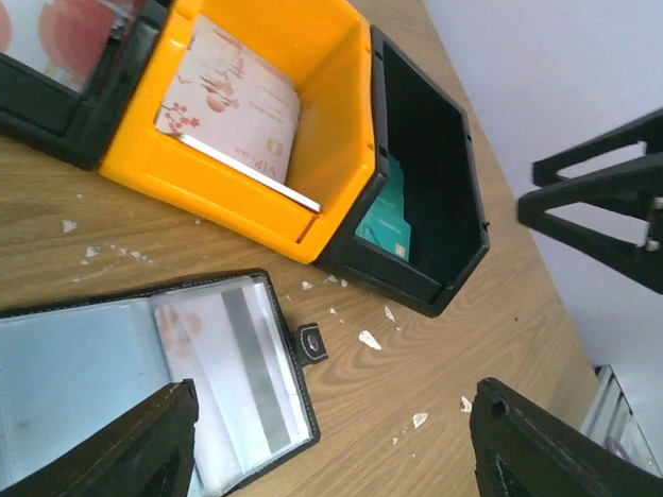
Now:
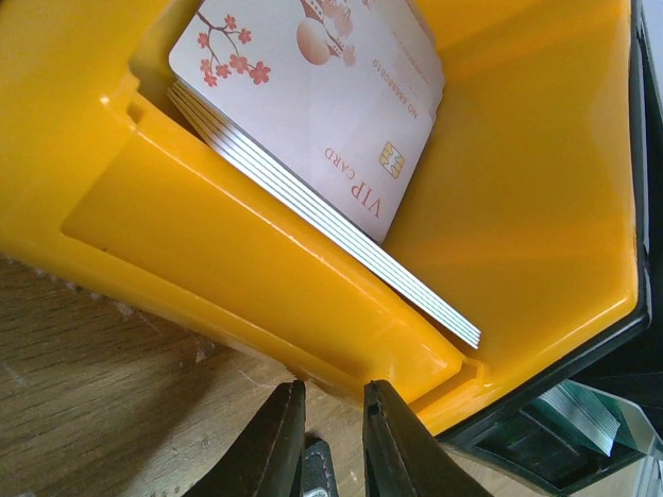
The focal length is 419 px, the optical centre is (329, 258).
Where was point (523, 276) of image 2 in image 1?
[327, 175]
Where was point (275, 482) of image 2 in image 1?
on the gripper
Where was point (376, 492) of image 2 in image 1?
on the gripper
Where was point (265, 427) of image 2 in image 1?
on the gripper
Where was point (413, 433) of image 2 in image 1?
on the gripper
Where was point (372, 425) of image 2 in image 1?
on the gripper
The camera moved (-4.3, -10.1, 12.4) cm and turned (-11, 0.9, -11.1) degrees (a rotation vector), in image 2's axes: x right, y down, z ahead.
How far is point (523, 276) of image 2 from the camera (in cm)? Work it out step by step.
In image 1: (327, 175)
Lens distortion: small
Without the rotation = (327, 175) rotated by (11, -0.9, 11.1) degrees = (345, 88)
Parallax in y = 88 - 276 = -188 px
Pixels from centre = 88 - 258 = -170 px
Depth = (focal length * move down - pixels from centre * move ahead) / parallax = (419 * (-10.1) - (-170) * 12.4) / (-188) = (-4231.9 - (-2108)) / (-188) = -2123.9 / (-188) = 11.3 cm
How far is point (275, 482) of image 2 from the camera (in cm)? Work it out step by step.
In image 1: it moves with the camera, so can't triangulate
Depth ≈ 6.3 cm
